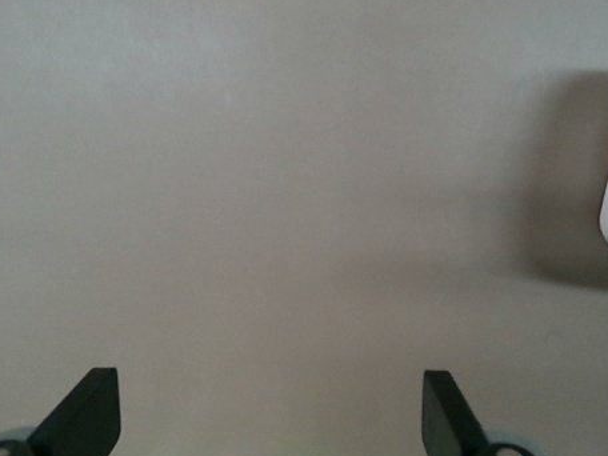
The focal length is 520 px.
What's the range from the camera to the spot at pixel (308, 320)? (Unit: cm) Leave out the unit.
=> 65.9
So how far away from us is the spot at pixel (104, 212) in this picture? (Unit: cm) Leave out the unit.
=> 62.9
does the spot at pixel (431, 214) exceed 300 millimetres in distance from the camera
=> yes
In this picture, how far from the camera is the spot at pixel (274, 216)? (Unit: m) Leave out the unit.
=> 0.629
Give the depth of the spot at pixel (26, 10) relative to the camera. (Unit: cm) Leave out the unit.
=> 57.6
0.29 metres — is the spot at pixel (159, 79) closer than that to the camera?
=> no
